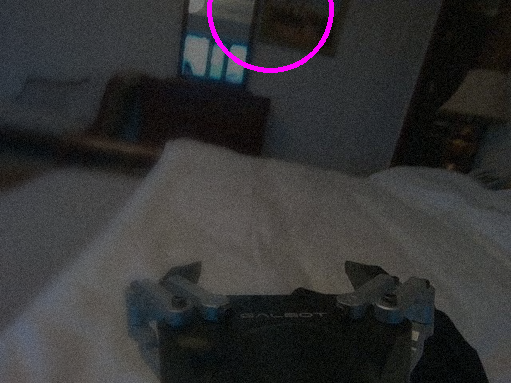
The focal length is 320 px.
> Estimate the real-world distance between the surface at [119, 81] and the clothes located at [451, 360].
8.9 feet.
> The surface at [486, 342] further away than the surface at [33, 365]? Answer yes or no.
Yes.
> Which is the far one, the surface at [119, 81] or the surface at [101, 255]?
The surface at [119, 81].
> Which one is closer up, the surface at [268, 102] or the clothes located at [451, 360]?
The clothes located at [451, 360].
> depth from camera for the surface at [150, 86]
9.0 feet.
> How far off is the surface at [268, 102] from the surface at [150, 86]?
3.4 feet.
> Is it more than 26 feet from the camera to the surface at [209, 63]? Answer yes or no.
No.
